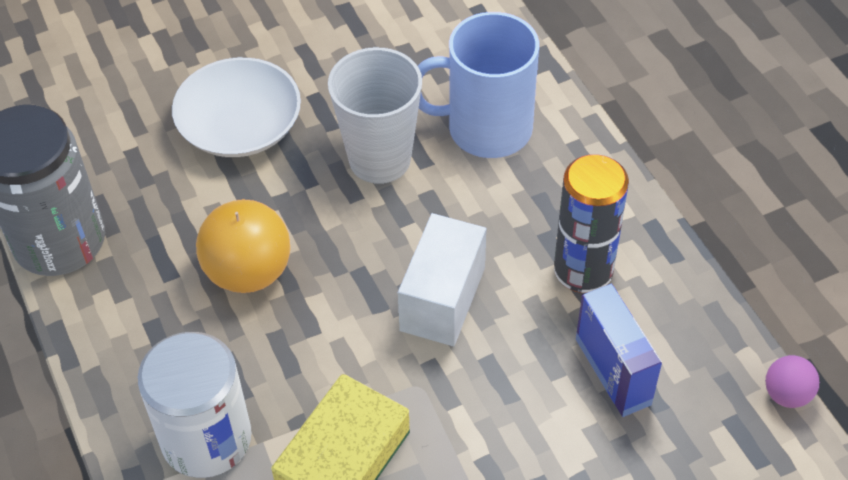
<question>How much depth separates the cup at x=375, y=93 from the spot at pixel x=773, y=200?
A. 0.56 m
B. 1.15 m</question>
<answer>B</answer>
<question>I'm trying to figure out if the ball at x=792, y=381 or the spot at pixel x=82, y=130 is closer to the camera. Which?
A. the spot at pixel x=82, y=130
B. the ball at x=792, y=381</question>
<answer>B</answer>
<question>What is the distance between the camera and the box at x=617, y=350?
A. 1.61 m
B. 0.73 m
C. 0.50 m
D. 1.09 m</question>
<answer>D</answer>
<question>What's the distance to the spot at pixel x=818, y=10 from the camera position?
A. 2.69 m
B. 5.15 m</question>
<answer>A</answer>
